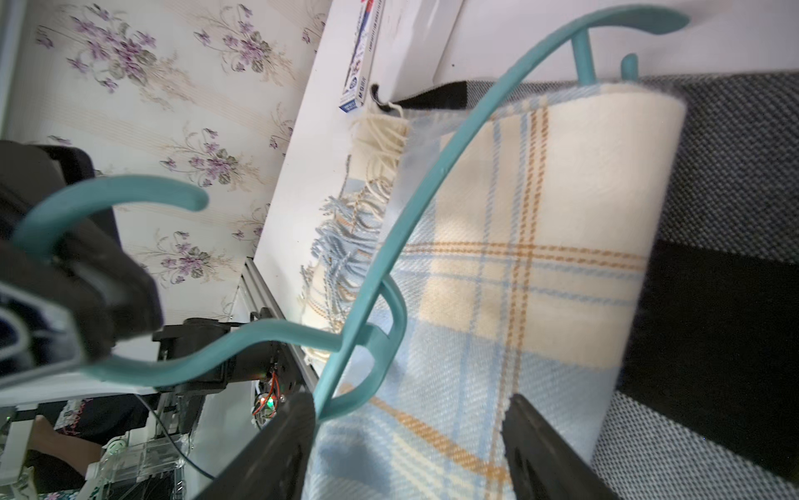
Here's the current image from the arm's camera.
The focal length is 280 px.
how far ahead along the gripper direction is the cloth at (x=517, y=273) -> approx. 5.9cm
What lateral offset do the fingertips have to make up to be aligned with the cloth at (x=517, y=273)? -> 5.7cm right
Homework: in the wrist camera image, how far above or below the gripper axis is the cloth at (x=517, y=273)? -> 1.4cm up
